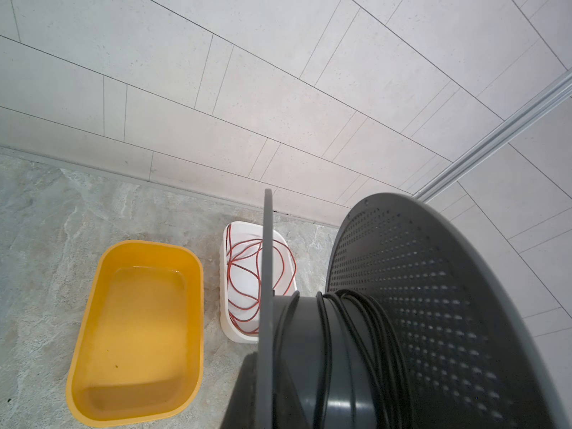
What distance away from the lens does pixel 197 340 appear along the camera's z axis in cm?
35.6

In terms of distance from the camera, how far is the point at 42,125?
0.43 m

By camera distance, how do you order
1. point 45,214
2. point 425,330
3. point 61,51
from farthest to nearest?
point 45,214
point 61,51
point 425,330

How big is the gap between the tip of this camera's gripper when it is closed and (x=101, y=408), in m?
0.36

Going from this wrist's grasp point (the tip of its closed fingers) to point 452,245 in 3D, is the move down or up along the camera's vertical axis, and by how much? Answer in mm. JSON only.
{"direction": "up", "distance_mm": 46}

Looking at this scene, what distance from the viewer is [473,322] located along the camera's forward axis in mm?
75

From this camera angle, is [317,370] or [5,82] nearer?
[317,370]

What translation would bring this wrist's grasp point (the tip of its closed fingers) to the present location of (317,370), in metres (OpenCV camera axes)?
(0.025, 0.005, 0.008)

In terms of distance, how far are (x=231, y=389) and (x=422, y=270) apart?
0.42 metres

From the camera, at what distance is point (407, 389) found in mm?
97

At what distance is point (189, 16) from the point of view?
0.38 m

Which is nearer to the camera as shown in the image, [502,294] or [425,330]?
[502,294]

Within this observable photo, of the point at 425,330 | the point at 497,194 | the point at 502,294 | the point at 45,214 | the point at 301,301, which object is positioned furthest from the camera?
the point at 497,194

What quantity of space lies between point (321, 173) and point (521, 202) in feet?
1.59

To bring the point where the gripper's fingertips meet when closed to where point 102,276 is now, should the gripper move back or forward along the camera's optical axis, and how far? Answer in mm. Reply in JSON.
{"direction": "forward", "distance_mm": 248}

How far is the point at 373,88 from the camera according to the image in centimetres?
54.7

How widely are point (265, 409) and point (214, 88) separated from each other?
0.51 meters

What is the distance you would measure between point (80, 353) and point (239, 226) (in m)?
0.34

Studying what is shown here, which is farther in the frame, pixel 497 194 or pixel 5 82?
pixel 497 194

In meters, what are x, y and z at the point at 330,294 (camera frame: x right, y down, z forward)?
(0.024, 0.043, 0.136)

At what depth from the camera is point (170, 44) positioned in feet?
1.31

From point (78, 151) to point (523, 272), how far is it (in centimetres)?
105.1

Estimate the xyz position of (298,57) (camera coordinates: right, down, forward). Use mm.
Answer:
(19, -271, 466)

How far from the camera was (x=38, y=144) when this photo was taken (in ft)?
1.47

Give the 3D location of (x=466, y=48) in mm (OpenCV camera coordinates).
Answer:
(345, -300, 530)

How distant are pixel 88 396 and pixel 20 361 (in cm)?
9.9

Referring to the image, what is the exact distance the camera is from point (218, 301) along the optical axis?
0.47 m
